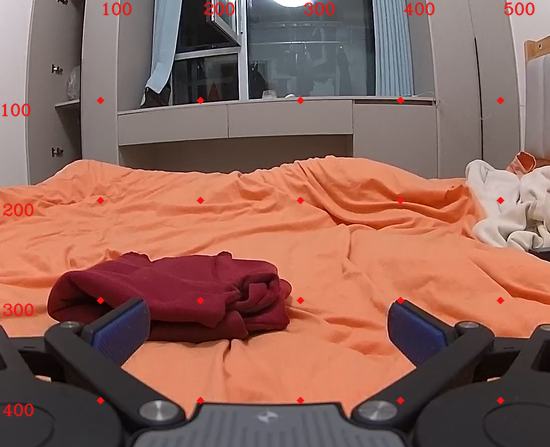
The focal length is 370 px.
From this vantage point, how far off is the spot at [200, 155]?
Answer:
around 2.18 metres
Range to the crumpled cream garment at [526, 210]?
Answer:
around 0.62 metres
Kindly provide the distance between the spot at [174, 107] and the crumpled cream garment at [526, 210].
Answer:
around 1.86 metres
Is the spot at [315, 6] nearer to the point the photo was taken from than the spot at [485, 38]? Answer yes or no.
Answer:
no
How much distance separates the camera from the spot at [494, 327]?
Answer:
around 0.36 metres
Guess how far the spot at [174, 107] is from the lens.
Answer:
around 2.00 metres
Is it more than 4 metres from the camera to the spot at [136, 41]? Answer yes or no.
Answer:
no
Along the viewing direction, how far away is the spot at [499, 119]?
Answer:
around 1.76 metres
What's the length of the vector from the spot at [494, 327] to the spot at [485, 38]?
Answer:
around 1.99 metres
